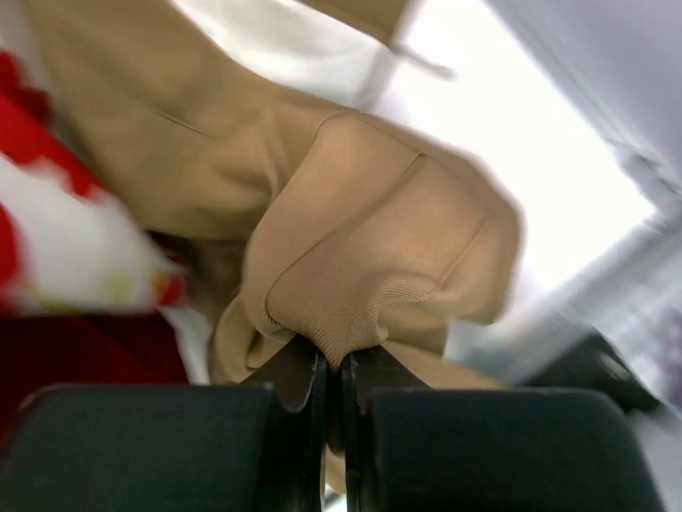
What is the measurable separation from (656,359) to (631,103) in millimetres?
262

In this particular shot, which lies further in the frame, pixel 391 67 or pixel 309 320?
pixel 391 67

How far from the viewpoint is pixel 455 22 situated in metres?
0.455

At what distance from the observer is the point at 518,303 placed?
15.43 inches

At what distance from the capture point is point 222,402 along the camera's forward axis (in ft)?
0.132

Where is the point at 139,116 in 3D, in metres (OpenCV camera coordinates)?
(-0.105, -0.073, 0.220)

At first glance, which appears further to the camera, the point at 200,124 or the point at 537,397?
the point at 200,124

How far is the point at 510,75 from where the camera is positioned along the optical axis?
44.2cm

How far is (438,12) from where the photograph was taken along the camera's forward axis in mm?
458

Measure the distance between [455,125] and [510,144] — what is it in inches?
2.28

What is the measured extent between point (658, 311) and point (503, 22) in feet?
1.108

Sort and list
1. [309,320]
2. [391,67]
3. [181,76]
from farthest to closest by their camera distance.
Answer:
1. [391,67]
2. [181,76]
3. [309,320]

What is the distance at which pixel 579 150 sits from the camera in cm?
42.4

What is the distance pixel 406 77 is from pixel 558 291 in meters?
0.263

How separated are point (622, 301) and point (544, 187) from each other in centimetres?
13.0

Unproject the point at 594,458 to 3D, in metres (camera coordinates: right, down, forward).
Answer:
(0.019, 0.015, 0.030)

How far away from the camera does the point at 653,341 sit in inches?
15.07

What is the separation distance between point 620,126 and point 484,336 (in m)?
0.270

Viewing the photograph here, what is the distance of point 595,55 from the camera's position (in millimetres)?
443

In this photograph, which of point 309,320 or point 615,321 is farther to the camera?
point 615,321

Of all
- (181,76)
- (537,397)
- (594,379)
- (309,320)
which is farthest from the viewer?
(594,379)

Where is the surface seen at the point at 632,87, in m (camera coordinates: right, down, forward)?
(0.303, -0.175, 0.433)

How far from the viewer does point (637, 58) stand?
0.415 meters
